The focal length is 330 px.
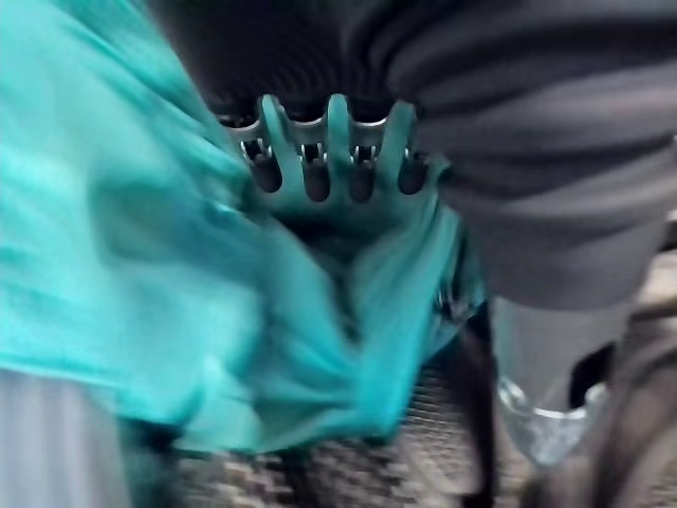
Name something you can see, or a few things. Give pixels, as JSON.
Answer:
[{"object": "cloth", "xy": [160, 275]}]

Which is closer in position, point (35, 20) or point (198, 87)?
point (198, 87)

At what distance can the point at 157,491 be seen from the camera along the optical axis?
10.5 cm

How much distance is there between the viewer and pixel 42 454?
0.298 feet

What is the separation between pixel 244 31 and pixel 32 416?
0.11 m

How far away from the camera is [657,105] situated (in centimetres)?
3.8

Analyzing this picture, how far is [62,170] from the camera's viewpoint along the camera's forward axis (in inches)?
3.69

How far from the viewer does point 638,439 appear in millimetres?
144

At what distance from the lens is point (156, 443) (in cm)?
10.7

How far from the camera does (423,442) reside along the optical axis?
14.7 centimetres

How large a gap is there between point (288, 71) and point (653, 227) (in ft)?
0.20

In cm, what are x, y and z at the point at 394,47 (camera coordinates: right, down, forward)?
(0.6, -2.9, 4.3)

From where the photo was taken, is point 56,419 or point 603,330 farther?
point 56,419

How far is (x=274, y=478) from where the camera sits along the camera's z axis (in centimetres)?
11.7

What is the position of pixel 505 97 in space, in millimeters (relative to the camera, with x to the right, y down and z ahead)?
(20, -22, 42)

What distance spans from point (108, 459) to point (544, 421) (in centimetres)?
12.2

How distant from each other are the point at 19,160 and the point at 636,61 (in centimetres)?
13.1

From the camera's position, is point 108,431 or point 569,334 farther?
point 108,431
